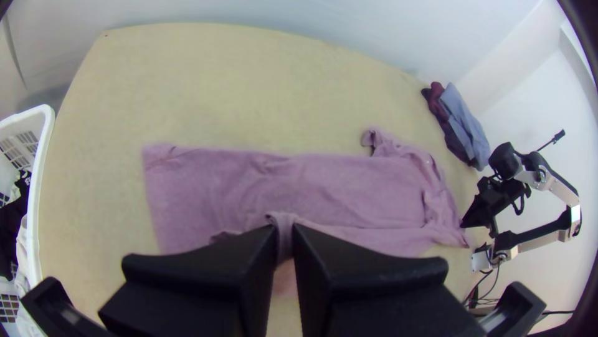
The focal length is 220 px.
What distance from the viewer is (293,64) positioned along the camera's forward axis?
410 mm

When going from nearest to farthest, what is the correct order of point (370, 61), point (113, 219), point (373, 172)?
1. point (113, 219)
2. point (373, 172)
3. point (370, 61)

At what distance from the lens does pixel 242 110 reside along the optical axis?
31.9 centimetres

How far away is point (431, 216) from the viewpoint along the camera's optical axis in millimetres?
378

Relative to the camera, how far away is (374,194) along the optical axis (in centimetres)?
34.3

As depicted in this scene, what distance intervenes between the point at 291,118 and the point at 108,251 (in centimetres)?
33.0

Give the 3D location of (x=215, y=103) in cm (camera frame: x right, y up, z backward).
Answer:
(-10.6, 10.6, -30.7)

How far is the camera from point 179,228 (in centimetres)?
22.3

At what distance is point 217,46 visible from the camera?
1.187ft

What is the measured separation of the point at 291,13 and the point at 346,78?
0.223m

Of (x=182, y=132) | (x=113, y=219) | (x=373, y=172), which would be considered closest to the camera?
(x=113, y=219)

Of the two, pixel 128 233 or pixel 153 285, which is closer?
pixel 153 285

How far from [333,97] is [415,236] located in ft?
1.033

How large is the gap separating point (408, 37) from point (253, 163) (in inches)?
27.79

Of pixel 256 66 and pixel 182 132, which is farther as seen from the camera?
pixel 256 66

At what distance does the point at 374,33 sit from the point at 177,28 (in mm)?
558

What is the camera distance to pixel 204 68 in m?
0.329

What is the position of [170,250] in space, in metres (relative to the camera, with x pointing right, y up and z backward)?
(-0.129, -0.089, -0.211)

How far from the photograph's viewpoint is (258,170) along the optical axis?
0.285 metres

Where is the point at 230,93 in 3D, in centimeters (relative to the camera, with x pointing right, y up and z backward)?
(-8.6, 12.7, -32.5)

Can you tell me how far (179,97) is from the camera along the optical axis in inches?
11.41

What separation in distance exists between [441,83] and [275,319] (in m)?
1.206

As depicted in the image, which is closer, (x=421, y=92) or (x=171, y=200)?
(x=171, y=200)
